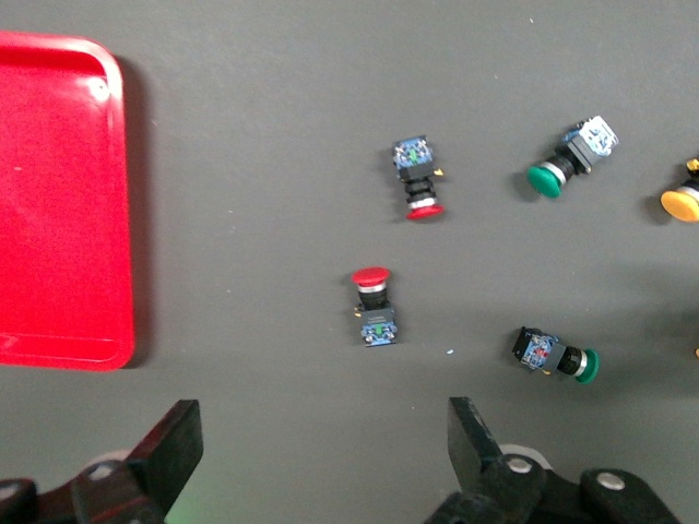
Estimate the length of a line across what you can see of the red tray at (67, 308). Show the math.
Physical size: about 33.0 cm
Edge pixels: (67, 37), (67, 367)
Apparent size = 367 - 37 = 330 px
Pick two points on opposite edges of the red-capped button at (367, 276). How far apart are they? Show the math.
Physical size: about 3.7 cm
Edge pixels: (352, 276), (388, 276)
Apparent size = 388 - 352 = 36 px
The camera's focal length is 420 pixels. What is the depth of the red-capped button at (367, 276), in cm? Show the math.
Distance from the camera = focal length * physical size / apparent size = 420 * 3.7 / 36 = 43.2 cm
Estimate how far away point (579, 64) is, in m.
0.404
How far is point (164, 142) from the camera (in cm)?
42.9
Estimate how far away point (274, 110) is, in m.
0.421
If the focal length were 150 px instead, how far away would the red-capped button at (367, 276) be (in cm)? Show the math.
Distance from the camera = focal length * physical size / apparent size = 150 * 3.7 / 36 = 15.4 cm
